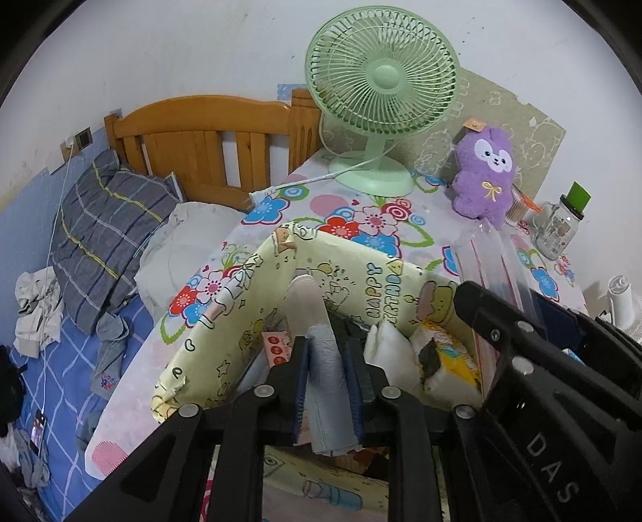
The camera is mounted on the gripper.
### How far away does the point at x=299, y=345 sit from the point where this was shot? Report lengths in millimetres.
107

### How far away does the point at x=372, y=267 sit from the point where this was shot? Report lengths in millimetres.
175

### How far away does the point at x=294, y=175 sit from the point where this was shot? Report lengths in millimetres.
429

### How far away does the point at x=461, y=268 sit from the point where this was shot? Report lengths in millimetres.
119

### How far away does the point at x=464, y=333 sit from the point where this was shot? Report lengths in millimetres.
174

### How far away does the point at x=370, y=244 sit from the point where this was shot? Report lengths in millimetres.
326

